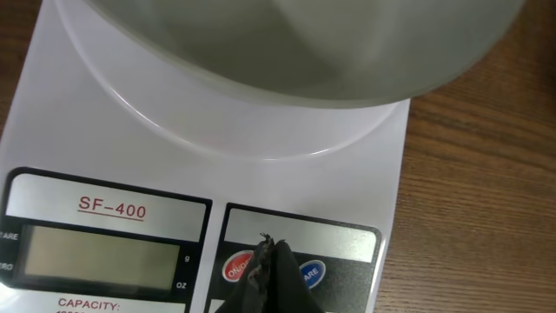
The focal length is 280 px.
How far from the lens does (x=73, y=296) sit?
10.1cm

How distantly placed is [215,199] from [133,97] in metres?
0.046

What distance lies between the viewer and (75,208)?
0.100 m

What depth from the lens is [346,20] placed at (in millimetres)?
103

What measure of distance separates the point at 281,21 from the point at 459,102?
0.412ft

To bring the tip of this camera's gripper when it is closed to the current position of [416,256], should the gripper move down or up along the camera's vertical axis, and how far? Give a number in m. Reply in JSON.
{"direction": "down", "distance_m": 0.020}

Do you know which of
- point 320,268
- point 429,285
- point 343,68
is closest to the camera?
point 343,68

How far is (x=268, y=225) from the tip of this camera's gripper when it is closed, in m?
0.020

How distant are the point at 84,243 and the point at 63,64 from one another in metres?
0.065

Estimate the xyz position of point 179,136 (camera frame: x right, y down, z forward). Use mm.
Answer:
(-35, -7, 98)

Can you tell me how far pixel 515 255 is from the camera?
0.544 feet

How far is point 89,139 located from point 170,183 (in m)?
0.032

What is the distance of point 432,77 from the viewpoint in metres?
0.063

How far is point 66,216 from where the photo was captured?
3.92 inches

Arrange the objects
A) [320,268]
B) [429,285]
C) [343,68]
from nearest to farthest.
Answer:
[343,68], [320,268], [429,285]

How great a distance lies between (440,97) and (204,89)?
0.137 meters

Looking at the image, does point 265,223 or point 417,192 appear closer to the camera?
point 265,223

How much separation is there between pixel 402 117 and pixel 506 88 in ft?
0.327

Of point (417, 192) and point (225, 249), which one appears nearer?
point (225, 249)

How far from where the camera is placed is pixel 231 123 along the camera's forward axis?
0.098m

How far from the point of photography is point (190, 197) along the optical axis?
108 millimetres

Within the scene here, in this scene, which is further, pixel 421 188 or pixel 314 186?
pixel 421 188

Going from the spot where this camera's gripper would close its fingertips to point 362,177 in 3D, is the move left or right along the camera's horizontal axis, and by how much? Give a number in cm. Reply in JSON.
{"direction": "right", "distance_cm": 3.8}

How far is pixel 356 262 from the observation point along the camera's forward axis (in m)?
0.122

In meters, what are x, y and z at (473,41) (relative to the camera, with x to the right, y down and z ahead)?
(0.045, -0.027, 0.064)

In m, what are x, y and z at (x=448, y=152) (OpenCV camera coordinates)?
(0.098, -0.003, 0.161)

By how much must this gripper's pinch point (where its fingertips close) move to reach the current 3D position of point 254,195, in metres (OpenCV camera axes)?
(-0.009, -0.019, 0.017)
